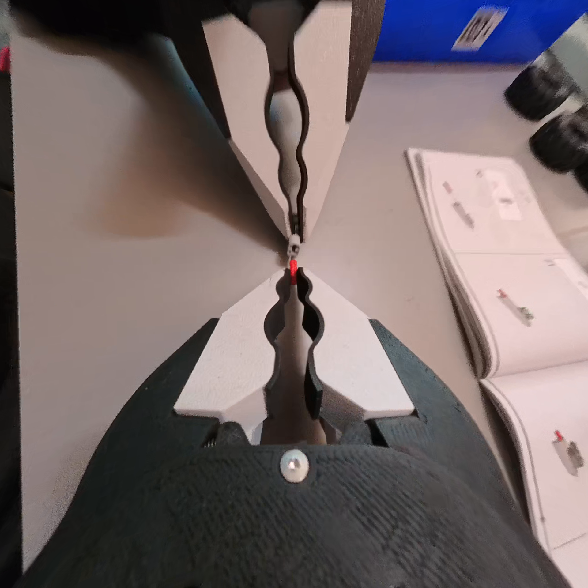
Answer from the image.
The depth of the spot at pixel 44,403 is 11.6cm.
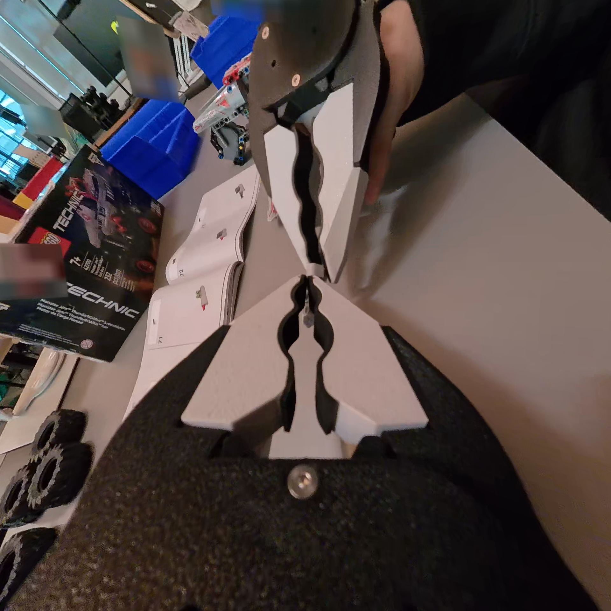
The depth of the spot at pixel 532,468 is 10.8cm.
